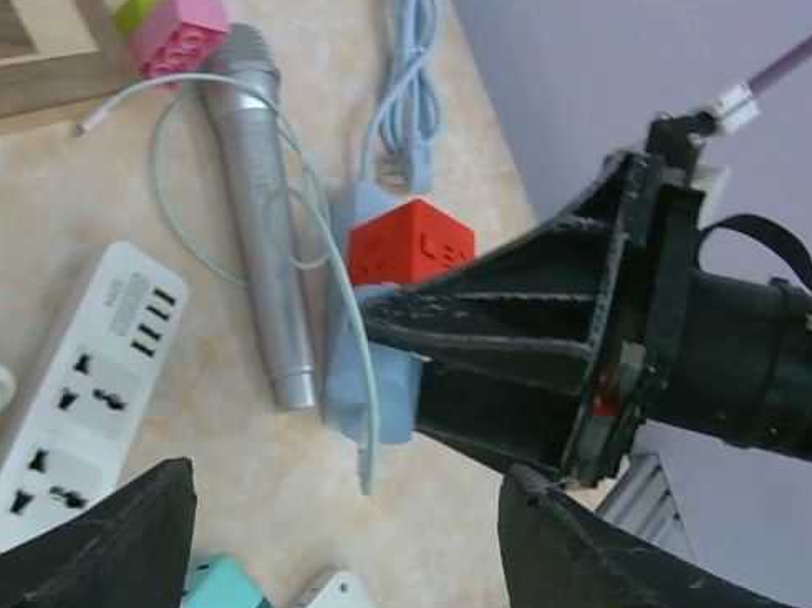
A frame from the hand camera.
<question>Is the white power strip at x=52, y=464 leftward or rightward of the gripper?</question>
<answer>Left.</answer>
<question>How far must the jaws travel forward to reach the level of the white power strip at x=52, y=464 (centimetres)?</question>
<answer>Around 9.4 centimetres.</answer>
